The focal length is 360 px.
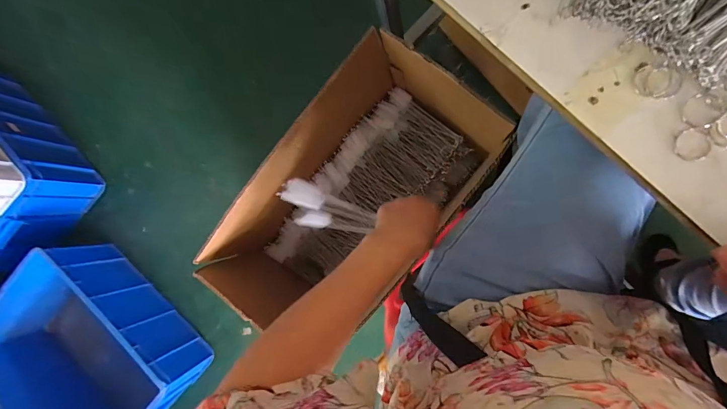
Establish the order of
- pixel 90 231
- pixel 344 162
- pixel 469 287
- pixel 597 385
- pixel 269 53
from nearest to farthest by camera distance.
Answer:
1. pixel 597 385
2. pixel 469 287
3. pixel 344 162
4. pixel 269 53
5. pixel 90 231

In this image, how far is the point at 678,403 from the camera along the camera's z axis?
6.78 inches

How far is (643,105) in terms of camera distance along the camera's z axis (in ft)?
0.907

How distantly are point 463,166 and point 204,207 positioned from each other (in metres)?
0.795

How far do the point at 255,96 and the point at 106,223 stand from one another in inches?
24.42

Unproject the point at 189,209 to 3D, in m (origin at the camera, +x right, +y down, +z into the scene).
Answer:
(-0.551, 0.015, 1.145)

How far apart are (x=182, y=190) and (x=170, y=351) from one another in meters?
0.482

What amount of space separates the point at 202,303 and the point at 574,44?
114.4cm

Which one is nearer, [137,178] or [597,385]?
[597,385]

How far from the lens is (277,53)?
3.447ft

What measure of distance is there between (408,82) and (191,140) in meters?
0.773

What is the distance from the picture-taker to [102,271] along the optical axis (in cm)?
105.9

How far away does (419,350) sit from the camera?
0.356 meters

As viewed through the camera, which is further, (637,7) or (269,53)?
(269,53)

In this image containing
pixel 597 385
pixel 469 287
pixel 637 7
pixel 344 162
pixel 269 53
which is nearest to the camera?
pixel 597 385

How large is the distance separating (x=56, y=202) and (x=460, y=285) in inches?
48.57

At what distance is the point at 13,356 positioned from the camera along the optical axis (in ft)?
3.580

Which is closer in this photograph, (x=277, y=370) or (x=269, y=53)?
(x=277, y=370)

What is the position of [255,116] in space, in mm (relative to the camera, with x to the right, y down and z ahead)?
(-320, -261, 1068)

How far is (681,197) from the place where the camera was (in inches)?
10.74

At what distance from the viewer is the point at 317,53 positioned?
1.110 metres

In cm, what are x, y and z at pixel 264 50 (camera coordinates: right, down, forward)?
(-28.1, -43.8, 102.8)

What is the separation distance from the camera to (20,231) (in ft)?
3.321
